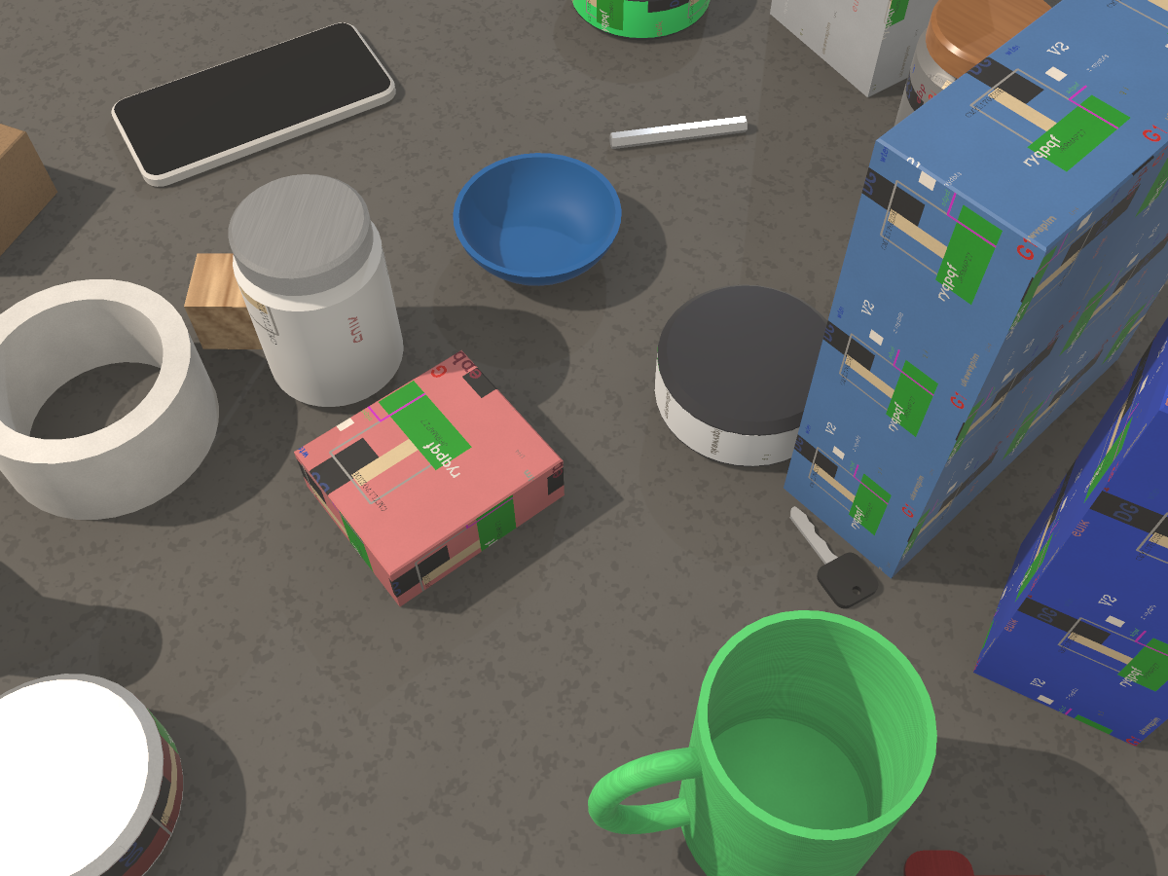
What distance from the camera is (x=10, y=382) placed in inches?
21.29

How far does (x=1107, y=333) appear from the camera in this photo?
19.97 inches

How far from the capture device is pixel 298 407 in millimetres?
567

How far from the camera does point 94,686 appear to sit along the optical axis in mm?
455

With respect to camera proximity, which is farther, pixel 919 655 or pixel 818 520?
pixel 818 520

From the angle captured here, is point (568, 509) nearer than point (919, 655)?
No

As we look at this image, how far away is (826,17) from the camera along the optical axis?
67.7 cm

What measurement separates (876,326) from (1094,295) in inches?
3.32

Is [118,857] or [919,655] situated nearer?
[118,857]

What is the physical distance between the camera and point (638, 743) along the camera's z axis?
47.8 cm

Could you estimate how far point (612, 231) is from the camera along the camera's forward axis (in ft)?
1.94

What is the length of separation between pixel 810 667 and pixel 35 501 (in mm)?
345

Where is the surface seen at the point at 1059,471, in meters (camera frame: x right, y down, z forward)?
(0.217, 0.015, 0.546)

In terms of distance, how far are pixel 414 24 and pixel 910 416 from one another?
433 mm

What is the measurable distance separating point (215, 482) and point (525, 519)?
0.14m

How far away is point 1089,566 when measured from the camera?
1.314ft

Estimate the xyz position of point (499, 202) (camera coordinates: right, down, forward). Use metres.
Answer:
(-0.044, -0.123, 0.625)
